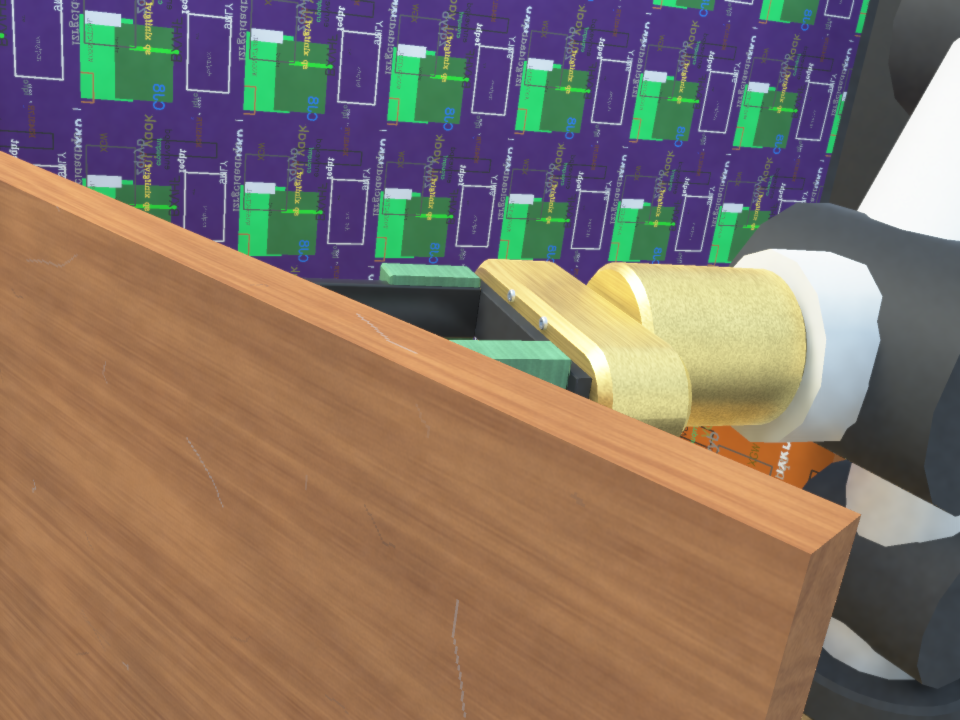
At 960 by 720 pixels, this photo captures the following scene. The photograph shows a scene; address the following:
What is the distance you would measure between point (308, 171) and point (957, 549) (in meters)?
0.457

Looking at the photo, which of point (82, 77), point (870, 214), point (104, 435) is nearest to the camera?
point (104, 435)

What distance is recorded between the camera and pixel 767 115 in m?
0.663

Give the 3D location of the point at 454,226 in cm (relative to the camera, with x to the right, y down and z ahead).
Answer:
(-1.6, -8.2, 60.3)

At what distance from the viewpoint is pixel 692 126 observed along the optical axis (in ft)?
2.109

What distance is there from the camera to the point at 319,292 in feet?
0.779

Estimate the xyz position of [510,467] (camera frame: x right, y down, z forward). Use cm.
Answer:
(0.6, 2.0, 18.4)

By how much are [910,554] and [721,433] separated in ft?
0.779

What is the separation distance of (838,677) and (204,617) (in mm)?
515

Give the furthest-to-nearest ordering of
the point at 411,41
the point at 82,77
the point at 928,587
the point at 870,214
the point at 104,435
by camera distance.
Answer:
the point at 928,587
the point at 411,41
the point at 82,77
the point at 870,214
the point at 104,435

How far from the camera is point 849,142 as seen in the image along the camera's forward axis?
1199 mm

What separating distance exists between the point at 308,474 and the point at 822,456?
0.644 meters

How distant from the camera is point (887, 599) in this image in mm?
621

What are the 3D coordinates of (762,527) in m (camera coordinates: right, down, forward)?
(0.044, 0.026, 0.153)

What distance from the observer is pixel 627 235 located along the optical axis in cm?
65.4

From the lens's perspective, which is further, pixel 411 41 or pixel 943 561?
pixel 943 561

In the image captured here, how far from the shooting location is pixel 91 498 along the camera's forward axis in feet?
0.996

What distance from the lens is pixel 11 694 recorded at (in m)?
0.382

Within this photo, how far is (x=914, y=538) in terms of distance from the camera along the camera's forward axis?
622 millimetres

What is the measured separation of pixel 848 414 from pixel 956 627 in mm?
304

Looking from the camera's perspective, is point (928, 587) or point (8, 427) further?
point (928, 587)

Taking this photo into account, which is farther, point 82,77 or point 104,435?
point 82,77

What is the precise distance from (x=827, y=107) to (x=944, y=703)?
406 millimetres
